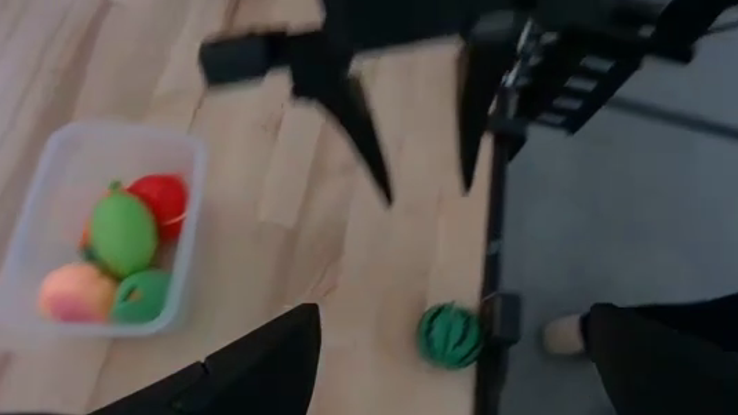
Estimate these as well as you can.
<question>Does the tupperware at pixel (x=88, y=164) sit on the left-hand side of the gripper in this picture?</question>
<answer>Yes.</answer>
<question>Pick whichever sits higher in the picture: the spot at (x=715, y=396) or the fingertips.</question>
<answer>In the picture, the fingertips appear higher than the spot at (x=715, y=396).</answer>
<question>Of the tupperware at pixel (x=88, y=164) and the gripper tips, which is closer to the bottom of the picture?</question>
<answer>The gripper tips are nearer the bottom of the picture than the tupperware at pixel (x=88, y=164).</answer>
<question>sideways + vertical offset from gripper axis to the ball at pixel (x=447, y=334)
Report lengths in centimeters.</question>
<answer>In the tool frame, pointing the fingers straight at the ball at pixel (x=447, y=334) calls for a shift of 1.7 cm to the right and 15.4 cm down.</answer>
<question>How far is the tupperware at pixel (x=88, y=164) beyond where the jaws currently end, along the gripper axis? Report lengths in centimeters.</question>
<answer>Projected onto the approach axis, the distance from the fingertips to the tupperware at pixel (x=88, y=164) comes to 30.4 cm.</answer>
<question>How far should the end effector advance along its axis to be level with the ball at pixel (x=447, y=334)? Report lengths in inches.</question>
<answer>Only counting the approach direction, the ball at pixel (x=447, y=334) is forward of the fingertip plane by 10.2 in.</answer>
